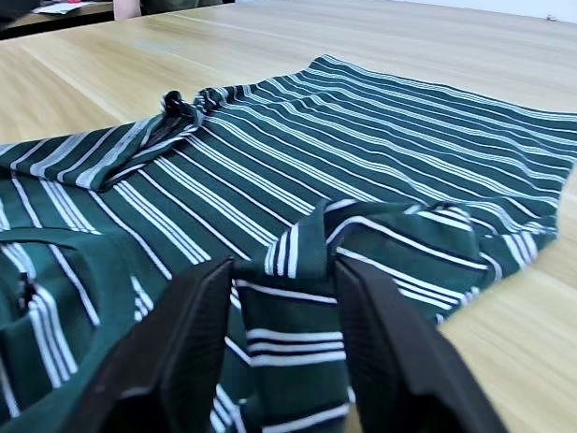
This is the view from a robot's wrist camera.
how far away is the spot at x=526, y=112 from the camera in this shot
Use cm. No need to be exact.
27 cm
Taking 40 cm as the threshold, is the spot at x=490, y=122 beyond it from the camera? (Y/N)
N
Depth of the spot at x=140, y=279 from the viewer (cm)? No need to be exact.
14 cm
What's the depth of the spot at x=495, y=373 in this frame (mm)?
111 mm
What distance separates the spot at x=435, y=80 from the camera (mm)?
335 mm
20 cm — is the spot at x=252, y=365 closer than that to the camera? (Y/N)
Y
